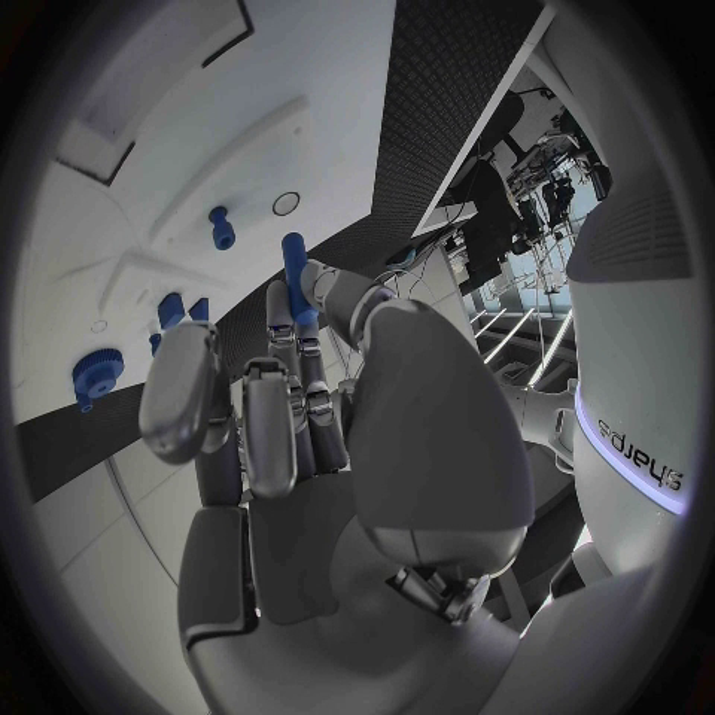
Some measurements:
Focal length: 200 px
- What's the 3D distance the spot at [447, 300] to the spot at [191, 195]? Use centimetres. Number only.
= 139.4
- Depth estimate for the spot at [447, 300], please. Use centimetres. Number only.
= 124.3
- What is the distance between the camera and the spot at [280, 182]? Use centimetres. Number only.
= 11.0
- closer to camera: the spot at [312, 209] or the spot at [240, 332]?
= spot at [312, 209]
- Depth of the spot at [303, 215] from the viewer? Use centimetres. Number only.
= 15.8
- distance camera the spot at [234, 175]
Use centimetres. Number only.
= 8.3
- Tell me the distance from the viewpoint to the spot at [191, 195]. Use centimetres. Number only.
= 7.4
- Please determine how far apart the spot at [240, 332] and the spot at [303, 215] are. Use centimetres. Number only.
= 25.8
